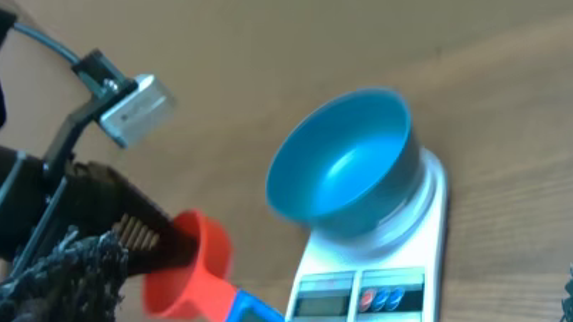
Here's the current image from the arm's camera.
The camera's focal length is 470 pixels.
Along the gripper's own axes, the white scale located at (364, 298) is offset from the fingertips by 9 millimetres to the right, 269 millimetres down and 231 millimetres forward.
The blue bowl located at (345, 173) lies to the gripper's left.
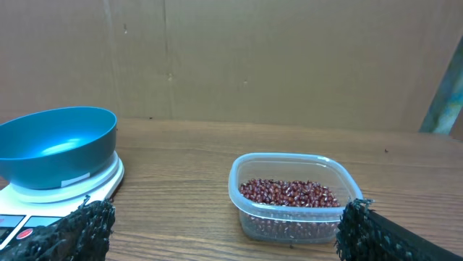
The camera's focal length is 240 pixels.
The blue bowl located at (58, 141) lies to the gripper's left.
